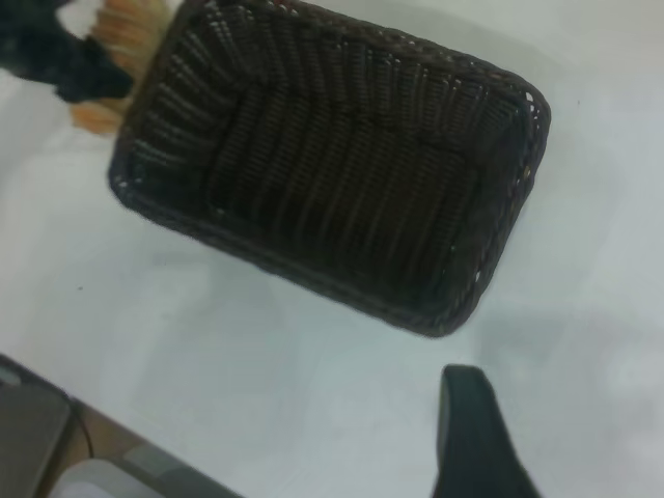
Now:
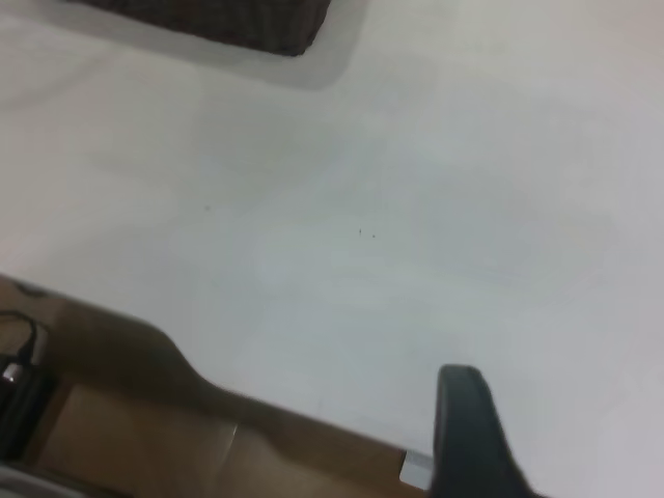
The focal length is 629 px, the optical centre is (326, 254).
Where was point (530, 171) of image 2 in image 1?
[637, 451]
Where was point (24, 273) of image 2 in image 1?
[202, 467]
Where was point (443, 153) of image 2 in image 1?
[555, 418]
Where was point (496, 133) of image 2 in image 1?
[610, 406]
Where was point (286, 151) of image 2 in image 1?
[411, 394]
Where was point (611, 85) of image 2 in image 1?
out of view
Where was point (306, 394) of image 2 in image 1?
out of view
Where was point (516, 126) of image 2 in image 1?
[632, 401]
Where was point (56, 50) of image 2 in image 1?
[234, 273]
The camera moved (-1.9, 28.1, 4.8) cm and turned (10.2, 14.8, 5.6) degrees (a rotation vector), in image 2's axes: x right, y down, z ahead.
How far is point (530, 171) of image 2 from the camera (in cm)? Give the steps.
Match in image 1: (637, 451)
Lens distortion: small
Without the rotation = (637, 451) rotated by (-10.2, -14.8, -5.6) degrees = (490, 534)
Shift in y = 534 - 171 = 363 px
Pixels from centre = 534 - 254 = 280 px
Depth = (focal length * move down - pixels from centre * move ahead) / shift = (629 * 28.1 - 280 * 4.8) / 363 = (17674.9 - 1344) / 363 = 16330.9 / 363 = 45.0 cm
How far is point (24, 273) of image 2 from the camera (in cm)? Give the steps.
Match in image 1: (202, 467)
Lens distortion: small
Without the rotation = (202, 467) rotated by (-10.2, -14.8, -5.6) degrees = (32, 651)
Shift in y = 651 - 273 = 378 px
Pixels from centre = 651 - 254 = 397 px
Depth = (focal length * move down - pixels from centre * move ahead) / shift = (629 * 28.1 - 397 * 4.8) / 378 = (17674.9 - 1905.6) / 378 = 15769.3 / 378 = 41.7 cm
